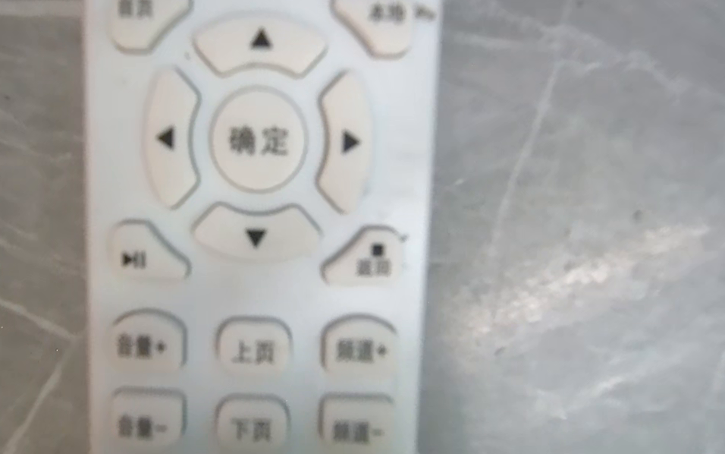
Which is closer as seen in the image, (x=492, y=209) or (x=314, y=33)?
(x=314, y=33)

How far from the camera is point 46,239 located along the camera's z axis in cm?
8.8

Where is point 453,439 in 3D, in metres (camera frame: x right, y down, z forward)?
(0.016, 0.037, 0.102)

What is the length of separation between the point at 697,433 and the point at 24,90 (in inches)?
5.28

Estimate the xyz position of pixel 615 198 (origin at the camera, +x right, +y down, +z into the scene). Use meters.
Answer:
(0.040, -0.004, 0.096)

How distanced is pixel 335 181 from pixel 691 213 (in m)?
0.063

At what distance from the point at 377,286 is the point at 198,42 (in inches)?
1.52

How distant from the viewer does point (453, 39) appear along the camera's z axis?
3.51 inches

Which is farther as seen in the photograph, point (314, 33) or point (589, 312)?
point (589, 312)

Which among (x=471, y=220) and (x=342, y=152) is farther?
(x=471, y=220)

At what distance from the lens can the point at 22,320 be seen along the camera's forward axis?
0.091m

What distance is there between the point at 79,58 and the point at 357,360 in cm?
6.9

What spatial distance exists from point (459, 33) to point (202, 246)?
0.054 m

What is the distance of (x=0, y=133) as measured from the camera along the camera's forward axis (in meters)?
0.084

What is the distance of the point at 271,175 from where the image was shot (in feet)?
0.221

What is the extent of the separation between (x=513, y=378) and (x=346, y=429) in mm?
40

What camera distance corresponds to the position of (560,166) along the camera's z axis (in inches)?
3.72

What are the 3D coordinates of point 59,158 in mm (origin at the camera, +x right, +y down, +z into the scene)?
(-57, -12, 86)

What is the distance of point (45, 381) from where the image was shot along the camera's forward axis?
94mm

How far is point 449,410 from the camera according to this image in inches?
3.99

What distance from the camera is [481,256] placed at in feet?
0.316
